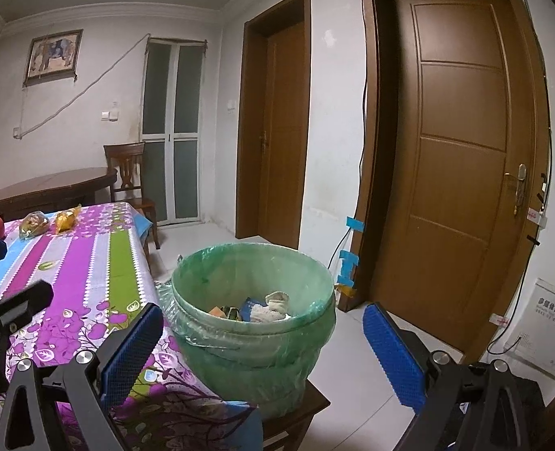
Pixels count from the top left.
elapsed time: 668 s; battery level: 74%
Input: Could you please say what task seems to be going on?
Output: The gripper seems to be at a bin with its jaws open, perhaps to put something in or take something out.
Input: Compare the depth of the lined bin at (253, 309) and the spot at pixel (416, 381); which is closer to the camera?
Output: The spot at pixel (416, 381).
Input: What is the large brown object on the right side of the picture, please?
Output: A wooden door
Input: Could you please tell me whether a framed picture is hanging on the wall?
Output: Yes, a framed picture is hanging high on the wall.
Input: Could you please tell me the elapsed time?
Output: 668 s
